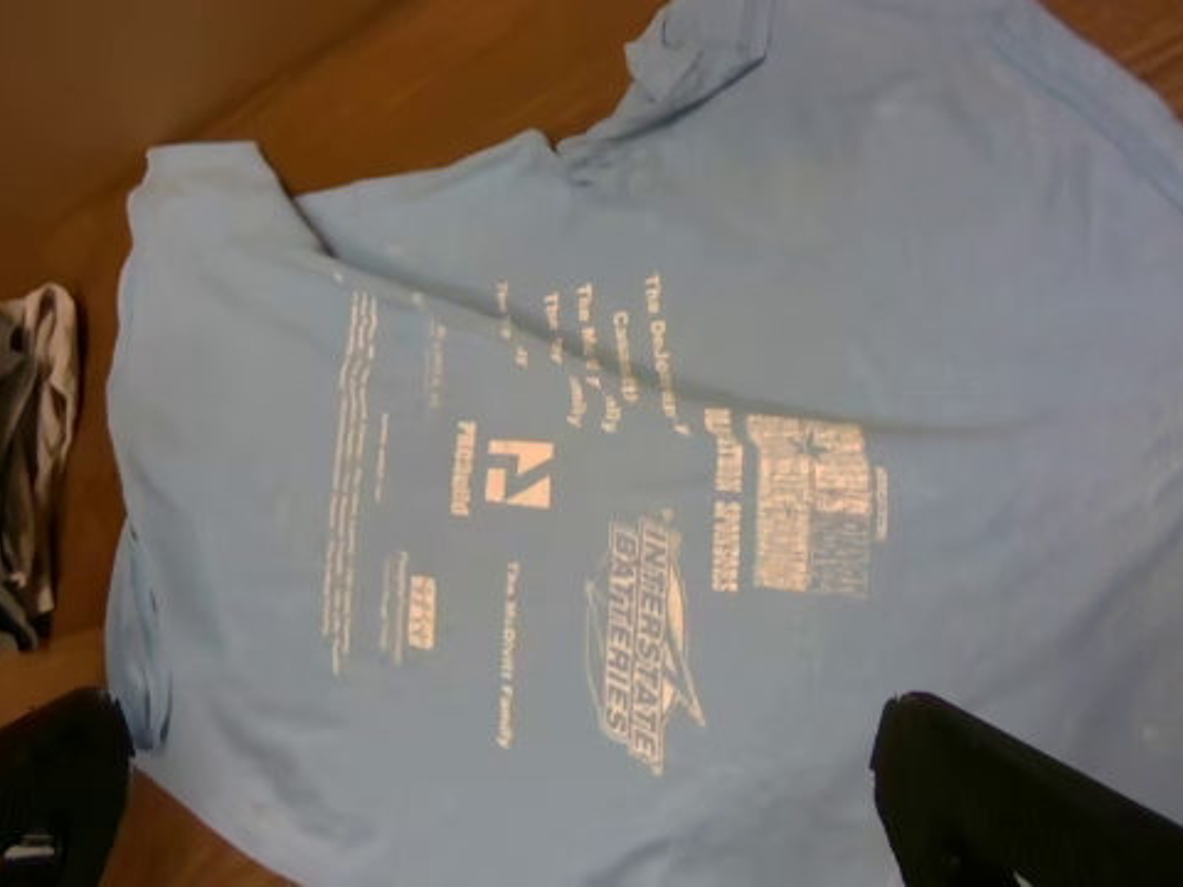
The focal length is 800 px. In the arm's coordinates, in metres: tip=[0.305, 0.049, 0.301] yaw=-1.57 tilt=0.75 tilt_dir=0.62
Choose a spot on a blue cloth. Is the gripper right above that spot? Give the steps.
Blue cloth: pixel (686, 429)
Spot straight below the gripper: (823, 614)
Error right in the image ~ -0.062 m
Error up in the image ~ 0.091 m
Image right, in the arm's axes = (cos(yaw), sin(yaw)) = (cos(-1.57), sin(-1.57)) = (0.001, -1.000)
Image up, in the arm's axes = (-sin(yaw), cos(yaw)) = (1.000, 0.001)
Move = error right * image right + error up * image up = -0.062 * (0.001, -1.000) + 0.091 * (1.000, 0.001) = (0.091, 0.062) m
Target = tip + move = (0.305, 0.049) + (0.091, 0.062) = (0.396, 0.111) m
Length of the move = sqrt(0.091**2 + 0.062**2) = 0.110 m
Lined up (within 0.02 m)? 0.110 >= 0.02, so no
